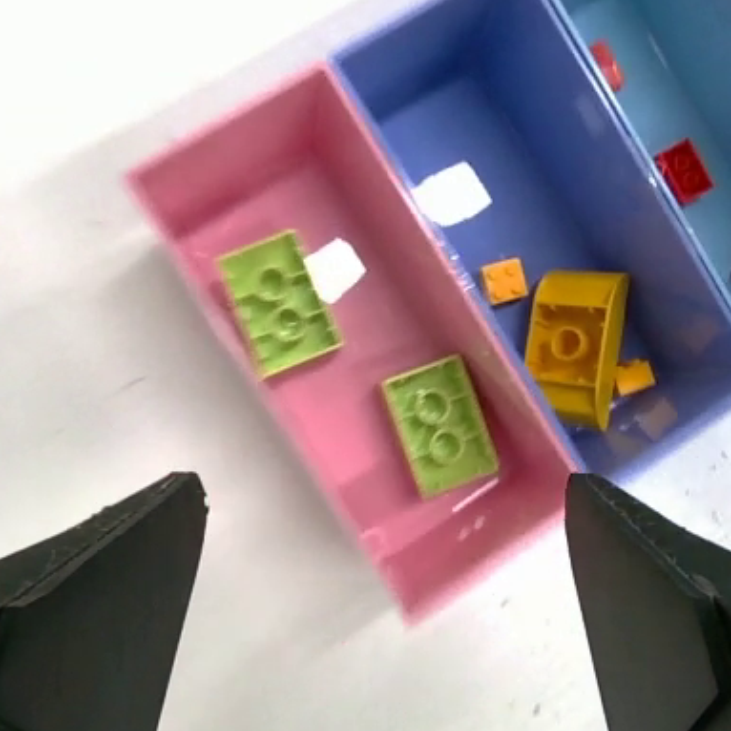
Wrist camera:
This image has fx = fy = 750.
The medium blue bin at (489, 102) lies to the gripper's right.
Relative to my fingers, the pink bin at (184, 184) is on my left.
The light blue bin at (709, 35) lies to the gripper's right.
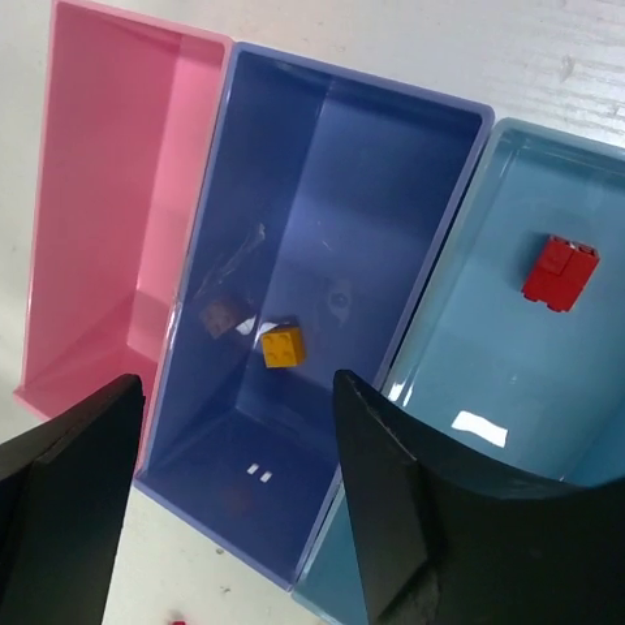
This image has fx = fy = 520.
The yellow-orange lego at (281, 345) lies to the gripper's right.
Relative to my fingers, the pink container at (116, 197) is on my left.
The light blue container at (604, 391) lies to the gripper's right.
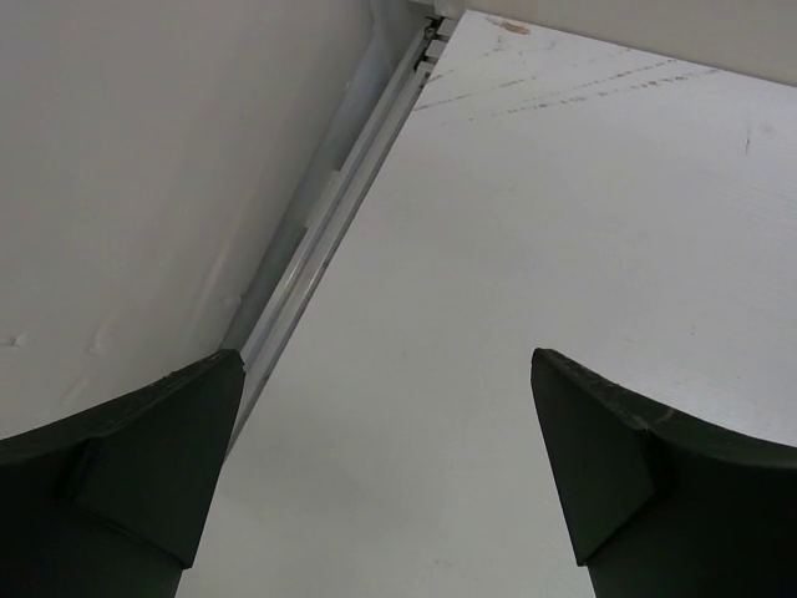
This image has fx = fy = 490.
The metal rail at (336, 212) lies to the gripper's left.
